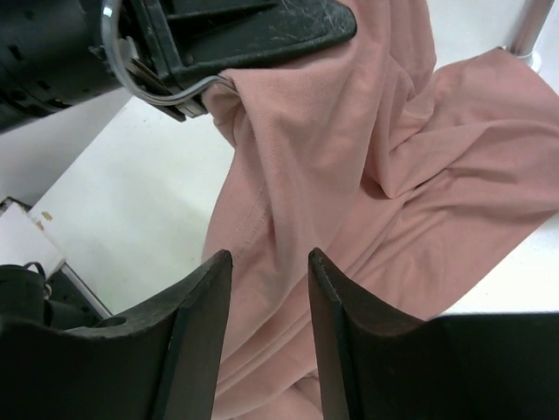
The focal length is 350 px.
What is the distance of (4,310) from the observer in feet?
1.058

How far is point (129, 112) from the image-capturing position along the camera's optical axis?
61.3 centimetres

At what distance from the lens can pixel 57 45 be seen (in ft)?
0.465

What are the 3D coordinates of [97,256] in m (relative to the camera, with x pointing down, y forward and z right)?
(0.063, 0.488, -0.262)

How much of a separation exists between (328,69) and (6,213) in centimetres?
67.0

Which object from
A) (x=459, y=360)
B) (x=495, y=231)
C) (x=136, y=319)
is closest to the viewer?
(x=459, y=360)

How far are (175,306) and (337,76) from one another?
0.379 ft

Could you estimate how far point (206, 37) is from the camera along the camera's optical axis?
0.464ft

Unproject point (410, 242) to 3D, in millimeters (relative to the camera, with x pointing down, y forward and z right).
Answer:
(30, 341, 127)

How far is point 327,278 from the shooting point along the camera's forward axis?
107 mm

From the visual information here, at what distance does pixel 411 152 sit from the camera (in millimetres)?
352

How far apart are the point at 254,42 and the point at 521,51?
36.1 cm

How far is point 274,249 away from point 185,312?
77 millimetres

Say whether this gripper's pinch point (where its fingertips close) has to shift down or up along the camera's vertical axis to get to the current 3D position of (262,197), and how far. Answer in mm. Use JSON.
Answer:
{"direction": "up", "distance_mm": 26}

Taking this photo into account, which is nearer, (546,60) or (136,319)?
(136,319)

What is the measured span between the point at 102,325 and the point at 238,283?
3.59 inches

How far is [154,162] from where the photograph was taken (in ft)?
1.761

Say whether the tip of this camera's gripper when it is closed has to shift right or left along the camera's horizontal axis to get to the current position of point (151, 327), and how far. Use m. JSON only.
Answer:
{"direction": "left", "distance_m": 0.020}

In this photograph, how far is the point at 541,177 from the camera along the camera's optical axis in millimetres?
302

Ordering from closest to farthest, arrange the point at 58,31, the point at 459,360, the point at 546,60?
1. the point at 459,360
2. the point at 58,31
3. the point at 546,60

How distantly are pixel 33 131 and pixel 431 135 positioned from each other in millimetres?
631

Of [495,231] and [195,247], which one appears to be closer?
[495,231]

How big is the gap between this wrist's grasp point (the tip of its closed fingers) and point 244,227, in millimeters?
17

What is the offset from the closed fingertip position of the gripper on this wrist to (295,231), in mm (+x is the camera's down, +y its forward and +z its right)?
(-11, 0, 11)

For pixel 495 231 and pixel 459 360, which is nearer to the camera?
pixel 459 360

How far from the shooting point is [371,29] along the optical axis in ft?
0.534

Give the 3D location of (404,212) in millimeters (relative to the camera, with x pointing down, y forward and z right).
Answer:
(0, 345, 124)
